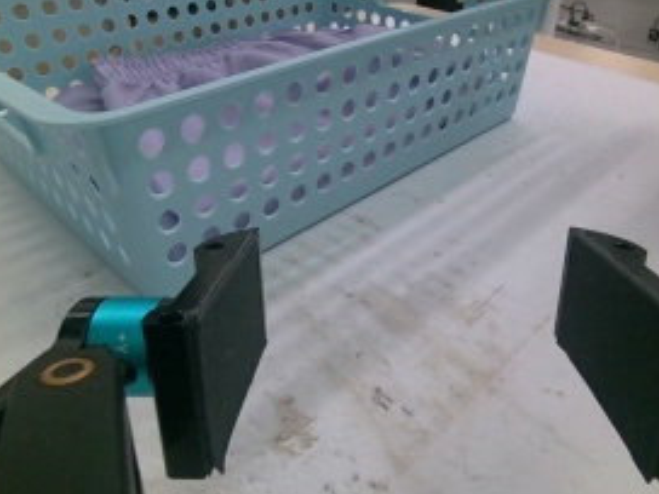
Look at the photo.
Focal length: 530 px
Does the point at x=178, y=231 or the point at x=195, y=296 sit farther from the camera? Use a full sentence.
Ranking the point at x=178, y=231 and the point at x=195, y=296 by depth, the farther comes out as the point at x=178, y=231.
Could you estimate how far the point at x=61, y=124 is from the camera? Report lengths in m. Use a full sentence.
Judging by eye, the point at x=61, y=124 is 0.154 m from the camera.
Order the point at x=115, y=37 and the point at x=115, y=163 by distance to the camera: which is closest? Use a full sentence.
Comparing the point at x=115, y=37 with the point at x=115, y=163, the nearer to the camera is the point at x=115, y=163.
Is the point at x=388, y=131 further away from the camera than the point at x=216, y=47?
No.
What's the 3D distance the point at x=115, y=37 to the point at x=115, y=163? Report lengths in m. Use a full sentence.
Measured point to point, the point at x=115, y=37 and the point at x=115, y=163 are 0.220 m apart.
